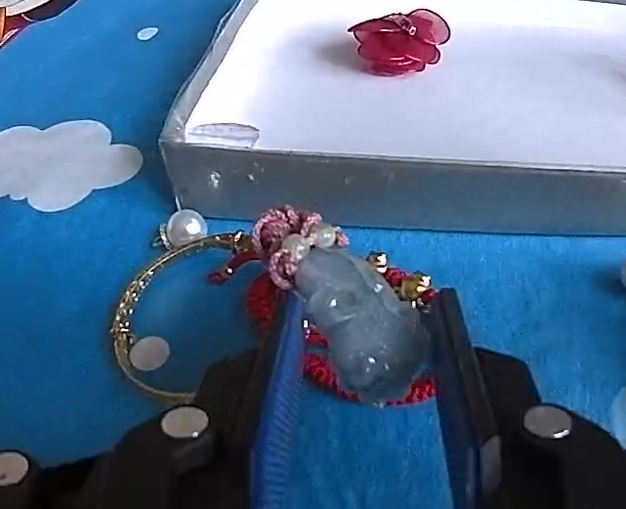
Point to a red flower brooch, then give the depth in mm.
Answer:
column 397, row 43, 257 millimeters
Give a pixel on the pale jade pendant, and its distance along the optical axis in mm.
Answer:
column 366, row 336, 115 millimeters
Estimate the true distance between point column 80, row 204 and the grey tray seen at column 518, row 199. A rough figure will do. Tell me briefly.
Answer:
Just about 162 millimeters.
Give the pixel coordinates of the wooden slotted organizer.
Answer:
I can't answer that: there isn't a wooden slotted organizer in the photo.
